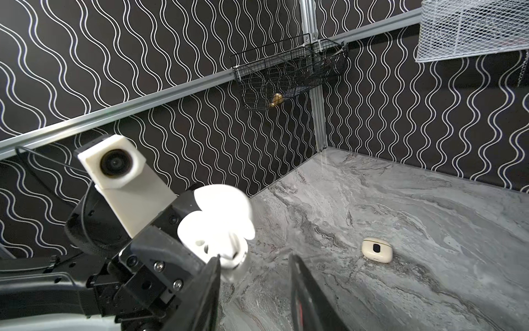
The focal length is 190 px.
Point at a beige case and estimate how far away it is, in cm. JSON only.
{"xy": [383, 256], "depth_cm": 36.3}
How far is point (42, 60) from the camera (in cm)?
36.8
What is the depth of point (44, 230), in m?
0.429
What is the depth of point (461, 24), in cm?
33.4
